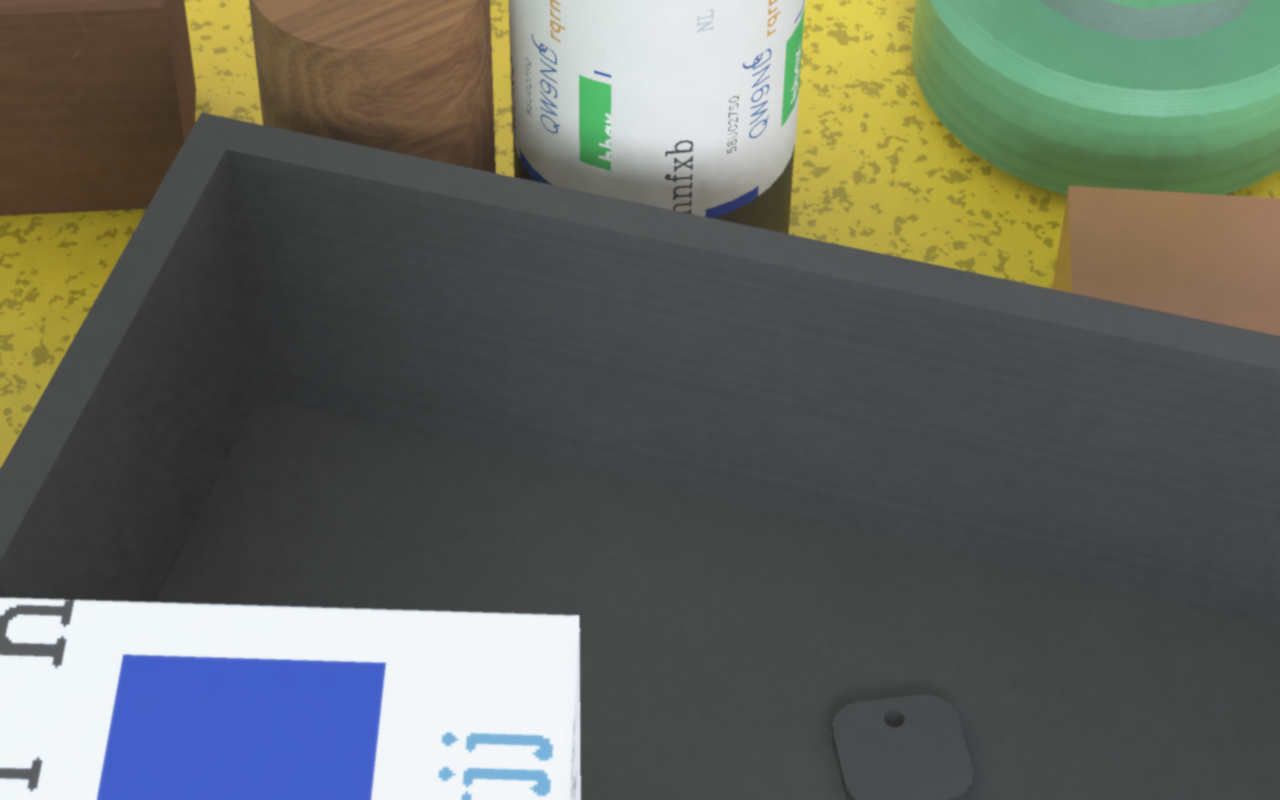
Question: What's the range from the camera to the spot at (421, 555)? Give it in cm.
Answer: I'd say 60.0 centimetres.

Question: which of the spot at (154, 320) and the spot at (494, 718) does the camera see from farther away
Answer: Farther: the spot at (154, 320)

Question: How far is the spot at (667, 427) to the spot at (494, 718)? Give it in cm.
Answer: Straight line: 29.9 centimetres.

Question: Tell me how far into the scene the spot at (1153, 473) sits, measured from the camera. Give it in cm.
Answer: Roughly 56.7 centimetres.

Question: How far does the camera sit from the spot at (85, 592)? Give it in cm.
Answer: Depth: 55.0 centimetres.

